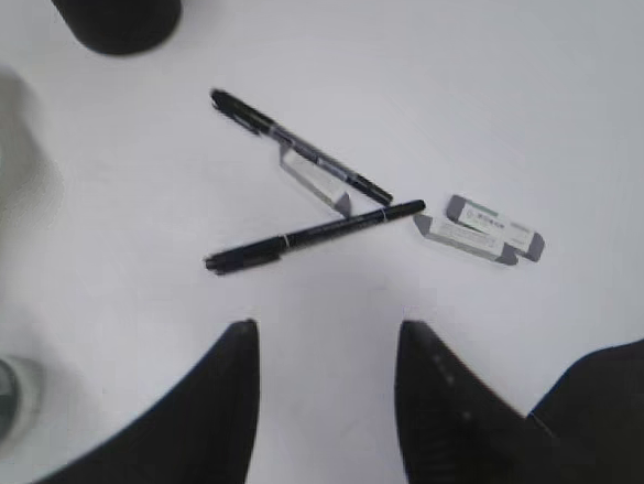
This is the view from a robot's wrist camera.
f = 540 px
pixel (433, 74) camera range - 37 centimeters.
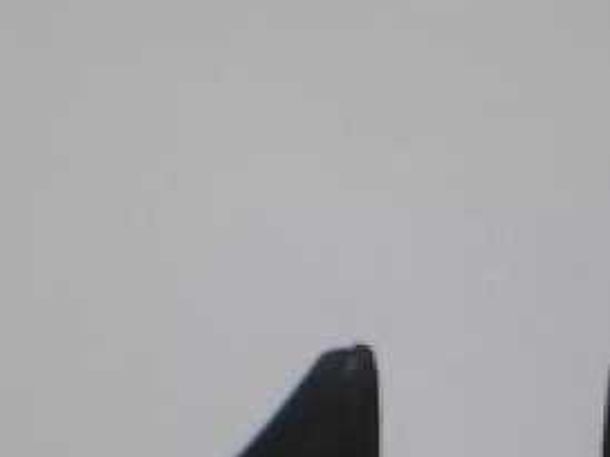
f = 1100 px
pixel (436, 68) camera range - 51 centimeters.
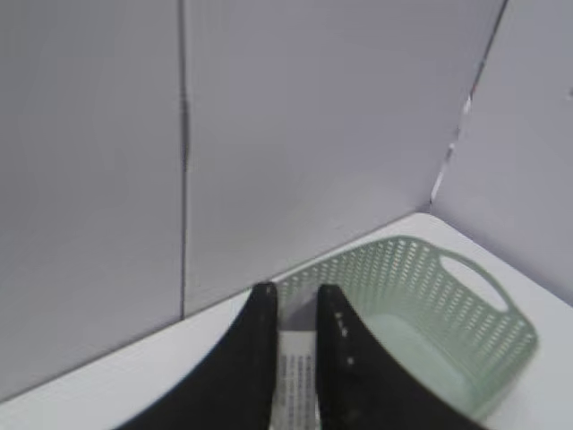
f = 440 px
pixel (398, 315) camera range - 45 centimeters.
